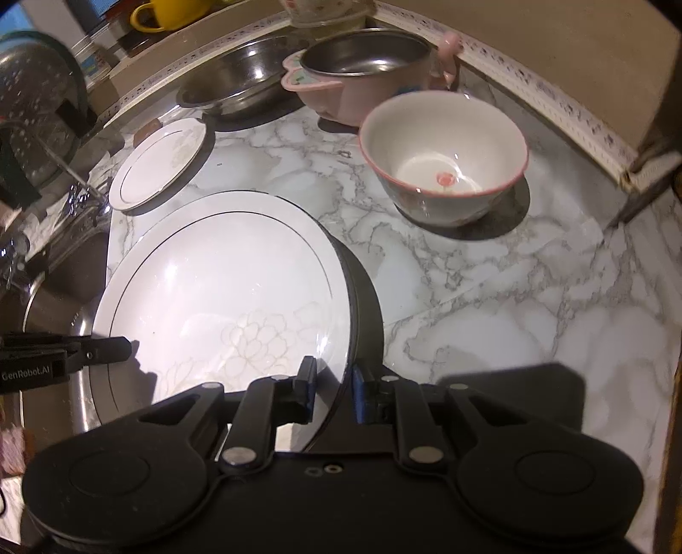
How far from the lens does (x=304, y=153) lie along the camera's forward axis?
0.934ft

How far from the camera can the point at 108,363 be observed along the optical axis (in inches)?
6.77

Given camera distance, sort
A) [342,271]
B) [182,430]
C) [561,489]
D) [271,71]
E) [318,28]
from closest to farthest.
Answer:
[561,489] → [182,430] → [342,271] → [318,28] → [271,71]

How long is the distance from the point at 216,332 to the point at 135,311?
71mm

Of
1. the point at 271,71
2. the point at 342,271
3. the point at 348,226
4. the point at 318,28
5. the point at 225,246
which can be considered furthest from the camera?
the point at 271,71

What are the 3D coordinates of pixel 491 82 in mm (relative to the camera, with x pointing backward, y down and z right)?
(-221, -192, 146)

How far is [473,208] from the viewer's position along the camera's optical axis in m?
0.175

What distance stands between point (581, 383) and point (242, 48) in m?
0.552

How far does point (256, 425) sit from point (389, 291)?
0.154 metres

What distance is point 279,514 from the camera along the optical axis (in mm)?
42

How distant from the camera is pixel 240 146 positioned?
1.032ft

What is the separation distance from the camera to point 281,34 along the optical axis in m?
0.377

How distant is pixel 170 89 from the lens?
38.2cm

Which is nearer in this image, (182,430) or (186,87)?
(182,430)

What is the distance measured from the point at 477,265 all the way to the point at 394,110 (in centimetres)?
12.9

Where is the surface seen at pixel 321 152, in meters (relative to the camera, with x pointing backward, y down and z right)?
(-0.281, -0.129, -0.012)

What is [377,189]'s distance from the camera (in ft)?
0.808

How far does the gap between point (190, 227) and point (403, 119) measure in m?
0.178

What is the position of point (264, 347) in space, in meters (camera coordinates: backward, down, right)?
(-0.182, 0.034, -0.041)

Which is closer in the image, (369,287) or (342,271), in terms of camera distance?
(342,271)

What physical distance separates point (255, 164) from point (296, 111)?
0.300 feet

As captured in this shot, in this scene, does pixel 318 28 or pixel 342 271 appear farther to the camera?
pixel 318 28

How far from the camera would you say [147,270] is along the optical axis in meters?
0.205
